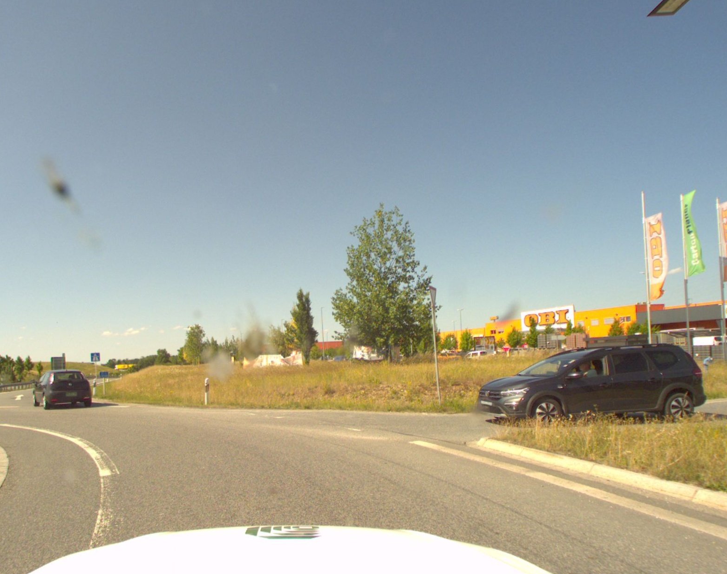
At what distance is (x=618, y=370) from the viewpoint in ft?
34.4

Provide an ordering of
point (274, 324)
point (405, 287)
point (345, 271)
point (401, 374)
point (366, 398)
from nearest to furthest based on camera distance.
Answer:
point (366, 398)
point (401, 374)
point (405, 287)
point (345, 271)
point (274, 324)

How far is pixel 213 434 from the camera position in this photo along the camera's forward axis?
27.8 feet

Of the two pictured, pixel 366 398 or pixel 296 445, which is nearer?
pixel 296 445

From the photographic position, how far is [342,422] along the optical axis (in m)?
10.1

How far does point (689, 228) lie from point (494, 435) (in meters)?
26.6

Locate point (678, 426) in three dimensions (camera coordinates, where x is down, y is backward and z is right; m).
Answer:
(2.01, -7.23, 4.39)

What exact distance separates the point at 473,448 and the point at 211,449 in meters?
4.21

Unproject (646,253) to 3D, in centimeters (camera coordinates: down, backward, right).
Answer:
(-147, -2777, 1451)

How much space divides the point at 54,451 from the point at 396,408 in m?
9.13

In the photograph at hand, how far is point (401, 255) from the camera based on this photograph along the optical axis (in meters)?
31.6

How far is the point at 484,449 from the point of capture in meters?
7.20

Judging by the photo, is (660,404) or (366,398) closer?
(660,404)

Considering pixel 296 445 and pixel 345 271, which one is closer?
pixel 296 445

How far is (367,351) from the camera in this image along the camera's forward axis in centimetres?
3082

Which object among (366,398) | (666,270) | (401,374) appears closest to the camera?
(366,398)

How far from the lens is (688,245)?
95.9 feet

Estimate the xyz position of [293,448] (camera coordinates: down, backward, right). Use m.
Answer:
(2.60, -7.07, -1.15)

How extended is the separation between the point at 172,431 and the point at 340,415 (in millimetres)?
4322

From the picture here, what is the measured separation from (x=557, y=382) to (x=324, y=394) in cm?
905

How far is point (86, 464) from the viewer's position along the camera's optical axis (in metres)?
5.81

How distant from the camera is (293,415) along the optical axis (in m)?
11.5

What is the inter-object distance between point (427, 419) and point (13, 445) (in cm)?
887
